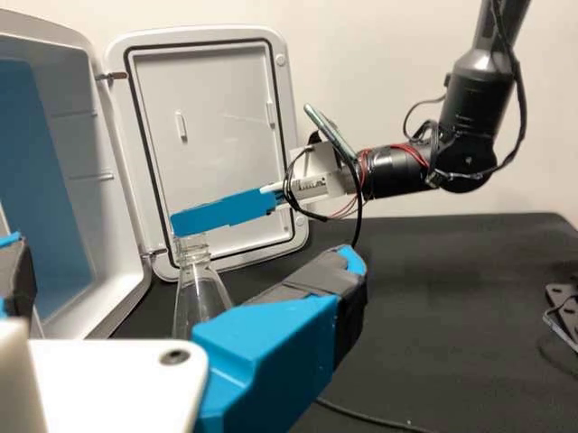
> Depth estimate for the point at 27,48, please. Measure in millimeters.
Roughly 470mm
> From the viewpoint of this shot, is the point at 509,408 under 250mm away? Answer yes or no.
No
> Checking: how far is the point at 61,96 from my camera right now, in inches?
Roughly 21.7in
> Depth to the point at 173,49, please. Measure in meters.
Roughly 0.570m
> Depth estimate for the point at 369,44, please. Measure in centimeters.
Roughly 71.0cm
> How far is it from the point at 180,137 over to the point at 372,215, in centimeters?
Roughly 40.4cm
